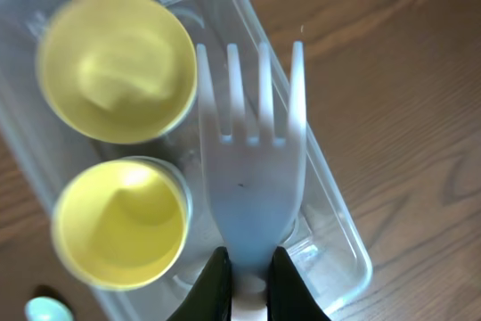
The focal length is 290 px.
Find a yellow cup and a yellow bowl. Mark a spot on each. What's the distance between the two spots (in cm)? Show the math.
Yellow cup: pixel (123, 208), depth ≈ 23.9 cm
Yellow bowl: pixel (117, 76), depth ≈ 26.3 cm
Offset in the image plane ≈ 11.8 cm
Depth offset = 26.3 − 23.9 = 2.4 cm
Straight-line distance = √(offset in the image plane² + depth offset²) = √(11.8² + 2.4²) = 12.0 cm
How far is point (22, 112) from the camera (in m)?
0.278
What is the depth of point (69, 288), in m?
0.289
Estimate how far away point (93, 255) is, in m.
0.180
